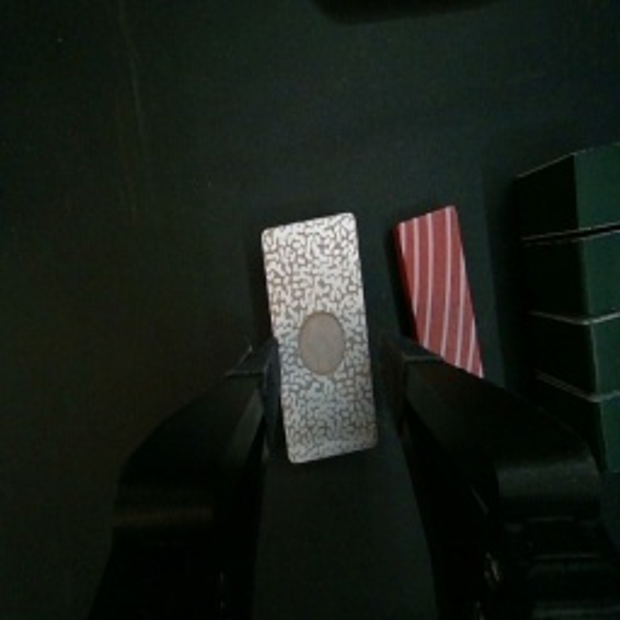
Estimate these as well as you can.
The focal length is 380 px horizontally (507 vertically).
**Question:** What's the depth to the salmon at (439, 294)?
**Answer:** Looks like 159 millimeters.

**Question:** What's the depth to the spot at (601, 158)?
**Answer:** Looks like 132 millimeters.

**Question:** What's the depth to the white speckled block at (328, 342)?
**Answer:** Looks like 150 millimeters.

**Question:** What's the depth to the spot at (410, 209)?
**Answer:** Looks like 168 millimeters.

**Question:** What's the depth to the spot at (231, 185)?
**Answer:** Looks like 165 millimeters.

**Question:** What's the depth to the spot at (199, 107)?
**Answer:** Looks like 164 millimeters.

